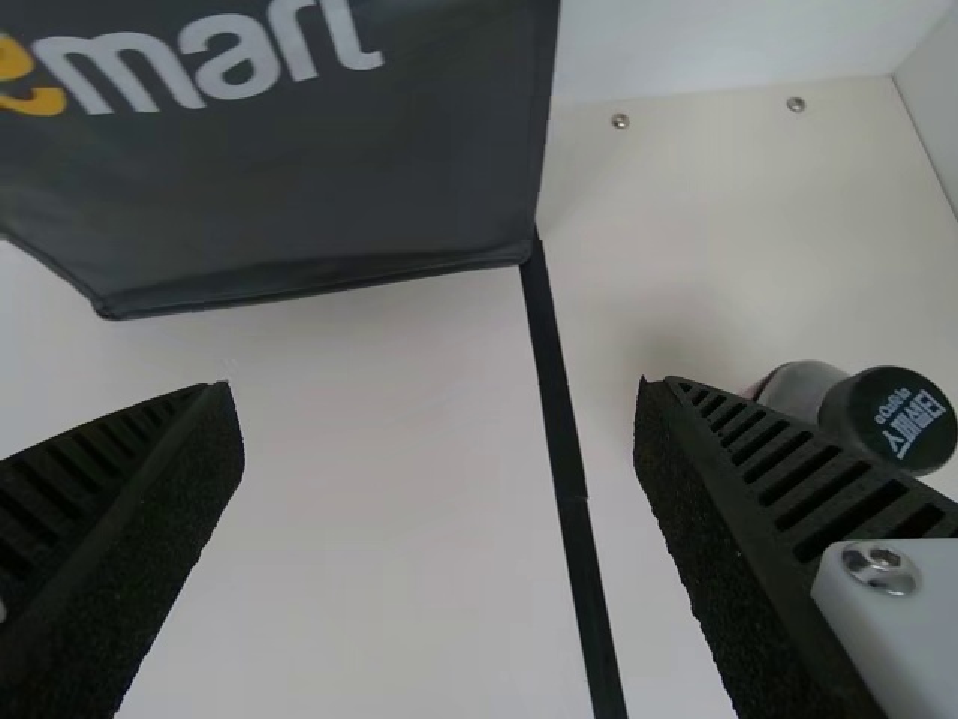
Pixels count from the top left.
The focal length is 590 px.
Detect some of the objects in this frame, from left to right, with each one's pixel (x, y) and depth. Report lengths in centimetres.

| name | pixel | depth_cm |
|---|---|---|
| black emart bag | [169, 155] | 25.1 |
| bottle with black cap | [898, 417] | 20.2 |

